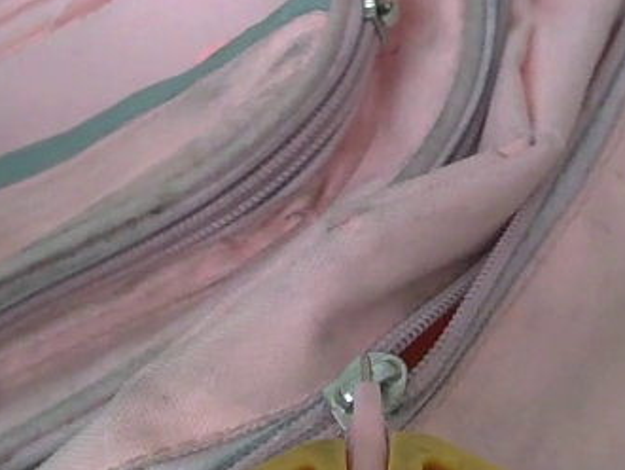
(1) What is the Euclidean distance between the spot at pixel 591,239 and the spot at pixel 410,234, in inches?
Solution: about 1.6 in
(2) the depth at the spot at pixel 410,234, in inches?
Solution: about 5.7 in
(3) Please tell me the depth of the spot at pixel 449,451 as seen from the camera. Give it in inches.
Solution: about 3.5 in
